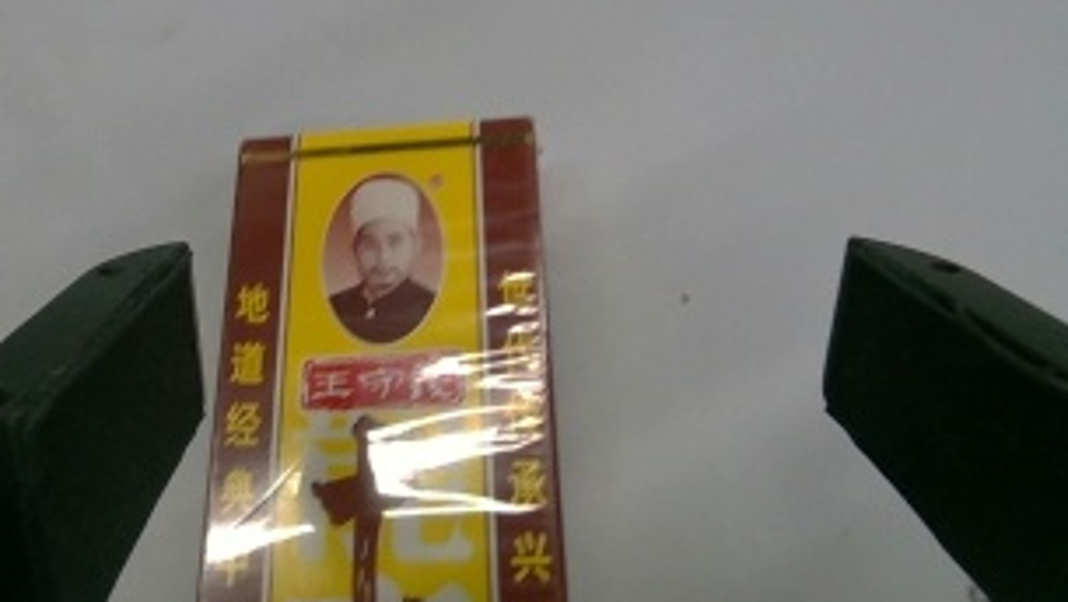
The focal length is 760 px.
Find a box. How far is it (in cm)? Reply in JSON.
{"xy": [386, 540], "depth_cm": 11.9}
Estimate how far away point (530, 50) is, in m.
0.179
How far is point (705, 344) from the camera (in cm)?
14.8
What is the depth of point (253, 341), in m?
0.135
